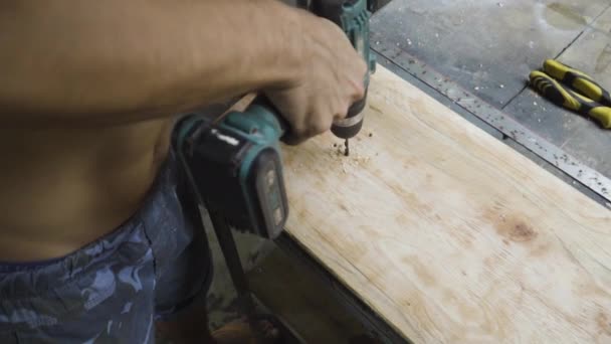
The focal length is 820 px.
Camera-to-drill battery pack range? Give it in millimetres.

roughly 630 millimeters

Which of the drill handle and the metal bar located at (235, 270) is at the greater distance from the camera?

the metal bar

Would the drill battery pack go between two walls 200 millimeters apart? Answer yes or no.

yes

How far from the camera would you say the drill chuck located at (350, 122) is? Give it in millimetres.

roughly 782 millimeters

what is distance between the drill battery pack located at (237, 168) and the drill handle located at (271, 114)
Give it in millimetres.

roughly 73 millimeters

